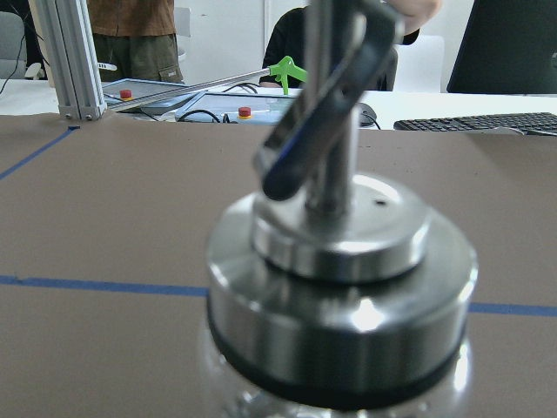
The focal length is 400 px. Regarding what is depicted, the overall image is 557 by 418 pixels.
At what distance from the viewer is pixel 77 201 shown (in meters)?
0.426

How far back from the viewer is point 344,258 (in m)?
0.130

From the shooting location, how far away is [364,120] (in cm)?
96.8

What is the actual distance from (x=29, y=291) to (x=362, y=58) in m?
0.301

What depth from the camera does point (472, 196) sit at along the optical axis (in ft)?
1.495

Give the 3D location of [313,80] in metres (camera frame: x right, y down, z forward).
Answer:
(0.011, -0.042, 0.132)

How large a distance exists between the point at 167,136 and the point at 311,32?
511 mm

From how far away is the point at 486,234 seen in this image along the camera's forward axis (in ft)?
1.266

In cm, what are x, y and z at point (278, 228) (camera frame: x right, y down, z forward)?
(0.0, 0.7, 14.0)

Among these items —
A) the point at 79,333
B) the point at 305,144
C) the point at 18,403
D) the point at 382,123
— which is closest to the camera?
the point at 305,144

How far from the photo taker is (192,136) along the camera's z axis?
606 millimetres

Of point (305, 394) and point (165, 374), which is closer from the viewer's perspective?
point (305, 394)

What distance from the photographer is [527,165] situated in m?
0.534

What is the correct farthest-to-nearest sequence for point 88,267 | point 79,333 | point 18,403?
point 88,267 > point 79,333 > point 18,403

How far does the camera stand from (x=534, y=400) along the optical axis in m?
0.233

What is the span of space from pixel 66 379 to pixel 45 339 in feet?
0.135

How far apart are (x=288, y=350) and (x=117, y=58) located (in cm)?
169.3

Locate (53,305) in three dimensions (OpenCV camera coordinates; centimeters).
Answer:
(-16.4, 7.1, 29.2)

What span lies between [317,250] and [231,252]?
0.037m

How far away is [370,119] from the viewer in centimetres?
96.8

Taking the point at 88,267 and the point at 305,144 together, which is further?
the point at 88,267

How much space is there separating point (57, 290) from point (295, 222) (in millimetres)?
245

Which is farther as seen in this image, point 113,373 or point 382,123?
point 382,123
